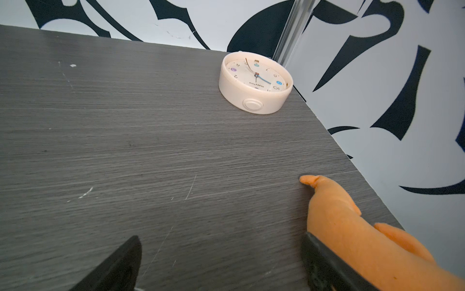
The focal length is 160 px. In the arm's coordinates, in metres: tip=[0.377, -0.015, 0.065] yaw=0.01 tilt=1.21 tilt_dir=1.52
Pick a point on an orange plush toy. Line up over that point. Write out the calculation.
Orange plush toy: at (334, 214)
Spot straight below the gripper: (218, 257)
Error right in the image ~ 0.087 m
Error up in the image ~ 0.024 m
Image right, in the arm's axes = (cos(yaw), sin(yaw)) = (cos(0.01), sin(0.01)) = (1.000, 0.010)
Image up, in the arm's axes = (-sin(yaw), cos(yaw)) = (-0.010, 1.000)
Move = error right * image right + error up * image up = 0.087 * (1.000, 0.010) + 0.024 * (-0.010, 1.000) = (0.087, 0.025) m
Target = tip + move = (0.377, -0.015) + (0.087, 0.025) = (0.464, 0.010) m
Distance to move = sqrt(0.087**2 + 0.025**2) = 0.091 m
Lined up already (within 0.02 m)? 0.091 >= 0.02, so no
